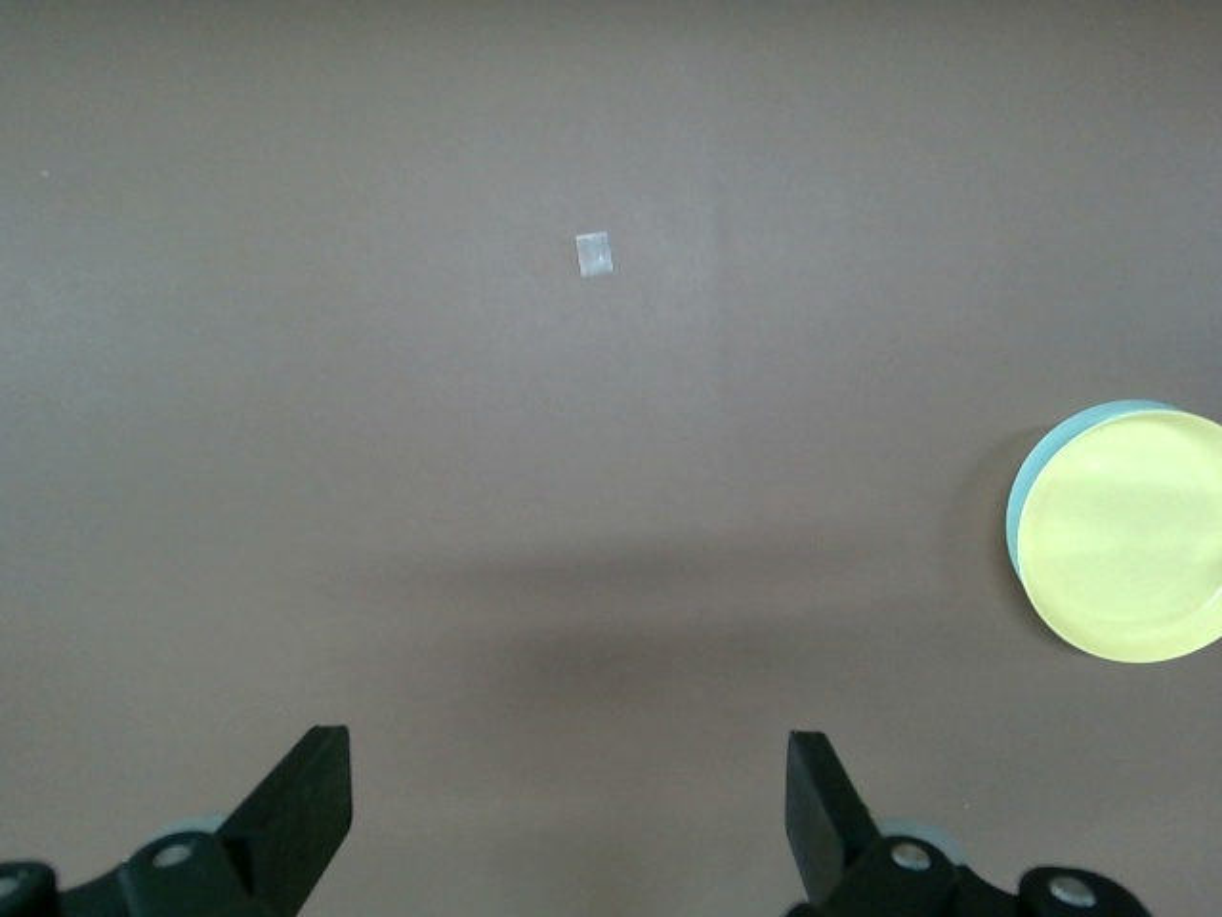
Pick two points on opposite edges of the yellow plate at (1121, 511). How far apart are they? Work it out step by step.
Real size: about 18.5 cm
Edge pixels: (1119, 417), (1119, 660)
Size in the image = 660 - 417 = 243 px
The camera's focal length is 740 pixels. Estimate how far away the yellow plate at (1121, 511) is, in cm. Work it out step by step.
Depth = focal length * real size / size in the image = 740 * 18.5 / 243 = 56.3 cm
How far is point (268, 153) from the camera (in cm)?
54.1
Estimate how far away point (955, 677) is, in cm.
57.8
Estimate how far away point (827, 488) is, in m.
0.56
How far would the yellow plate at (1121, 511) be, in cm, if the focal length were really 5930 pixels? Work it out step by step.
Depth = focal length * real size / size in the image = 5930 * 18.5 / 243 = 451.5 cm
